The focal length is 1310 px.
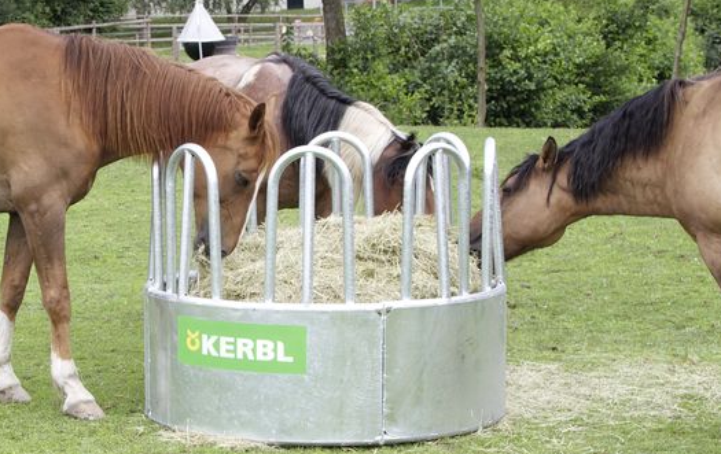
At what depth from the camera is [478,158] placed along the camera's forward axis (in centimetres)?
1484

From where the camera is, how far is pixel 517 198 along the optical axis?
6.58 meters

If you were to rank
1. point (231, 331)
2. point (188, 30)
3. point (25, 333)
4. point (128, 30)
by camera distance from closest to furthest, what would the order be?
point (231, 331)
point (25, 333)
point (188, 30)
point (128, 30)

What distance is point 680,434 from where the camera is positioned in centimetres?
598

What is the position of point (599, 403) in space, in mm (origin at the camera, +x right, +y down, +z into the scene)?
(1158, 863, 6524)

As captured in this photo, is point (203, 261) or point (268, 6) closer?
point (203, 261)

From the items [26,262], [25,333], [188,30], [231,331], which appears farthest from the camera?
[188,30]

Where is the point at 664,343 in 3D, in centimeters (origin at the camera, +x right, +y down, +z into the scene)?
(185, 71, 821)

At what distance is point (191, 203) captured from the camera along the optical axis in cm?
578

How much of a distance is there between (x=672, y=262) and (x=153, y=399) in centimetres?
608

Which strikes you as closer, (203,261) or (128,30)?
(203,261)

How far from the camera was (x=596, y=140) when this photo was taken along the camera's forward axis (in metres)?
6.22

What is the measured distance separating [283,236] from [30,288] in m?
4.54

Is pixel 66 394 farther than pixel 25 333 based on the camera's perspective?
No

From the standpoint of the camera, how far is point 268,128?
6591 millimetres

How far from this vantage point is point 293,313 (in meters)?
5.46

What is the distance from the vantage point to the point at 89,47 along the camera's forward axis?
21.2ft

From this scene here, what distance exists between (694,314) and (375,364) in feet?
13.9

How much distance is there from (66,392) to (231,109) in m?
1.61

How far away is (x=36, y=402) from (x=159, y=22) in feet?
137

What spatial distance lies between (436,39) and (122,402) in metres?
15.5

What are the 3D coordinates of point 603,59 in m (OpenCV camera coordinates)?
(4.05, -2.81, 22.33)

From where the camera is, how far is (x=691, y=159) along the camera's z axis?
572 centimetres
